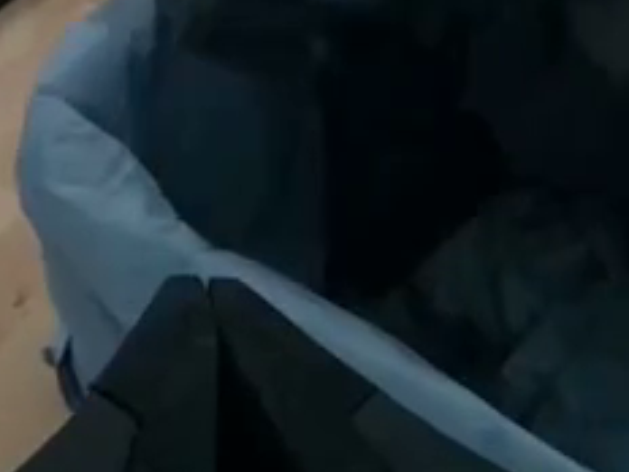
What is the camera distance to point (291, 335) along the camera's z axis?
3.59 inches

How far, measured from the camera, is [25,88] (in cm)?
55.0

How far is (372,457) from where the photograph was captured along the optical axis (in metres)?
0.067

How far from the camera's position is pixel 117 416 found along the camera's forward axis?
7.0 centimetres

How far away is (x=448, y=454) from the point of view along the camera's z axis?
2.72 inches

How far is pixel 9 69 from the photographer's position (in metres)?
0.556

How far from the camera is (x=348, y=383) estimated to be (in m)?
0.081

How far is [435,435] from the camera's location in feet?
0.237
